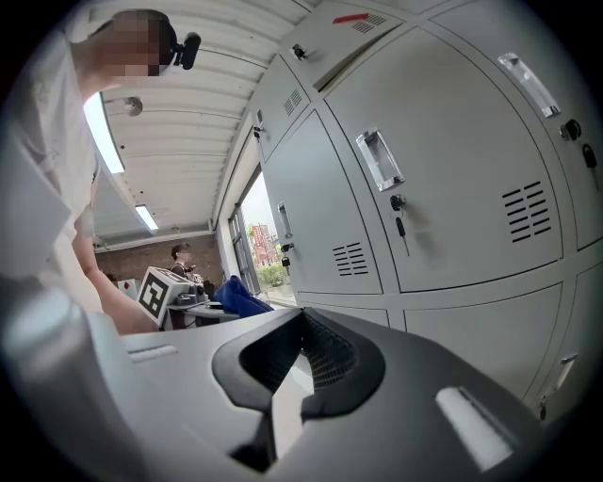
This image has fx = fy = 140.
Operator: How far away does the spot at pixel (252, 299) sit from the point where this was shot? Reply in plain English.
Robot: The spot at pixel (252, 299) appears at a camera distance of 0.18 m.
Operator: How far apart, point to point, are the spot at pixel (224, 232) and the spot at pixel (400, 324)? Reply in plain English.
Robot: The distance separating the spot at pixel (224, 232) and the spot at pixel (400, 324) is roughly 4.31 m.
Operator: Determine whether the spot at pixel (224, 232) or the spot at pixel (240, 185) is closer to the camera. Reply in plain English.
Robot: Of the spot at pixel (240, 185) and the spot at pixel (224, 232), the one nearer the lens is the spot at pixel (240, 185).
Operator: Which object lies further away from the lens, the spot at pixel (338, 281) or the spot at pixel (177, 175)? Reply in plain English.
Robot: Checking the spot at pixel (338, 281) against the spot at pixel (177, 175), the farther from the camera turns out to be the spot at pixel (177, 175).
